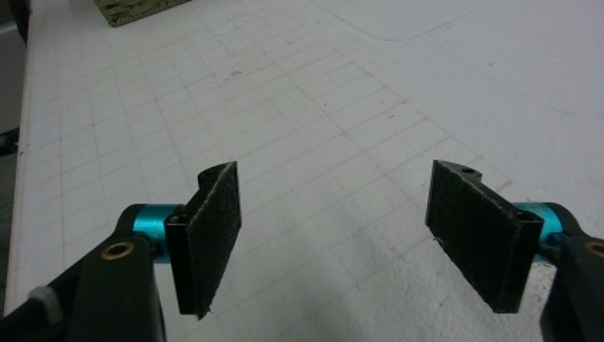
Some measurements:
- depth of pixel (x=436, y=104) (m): 0.194
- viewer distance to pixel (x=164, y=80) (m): 0.253
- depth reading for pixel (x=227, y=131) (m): 0.203
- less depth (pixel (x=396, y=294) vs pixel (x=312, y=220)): pixel (x=396, y=294)
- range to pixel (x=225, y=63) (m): 0.257
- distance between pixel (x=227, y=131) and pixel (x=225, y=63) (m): 0.085
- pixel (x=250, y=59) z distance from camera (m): 0.257
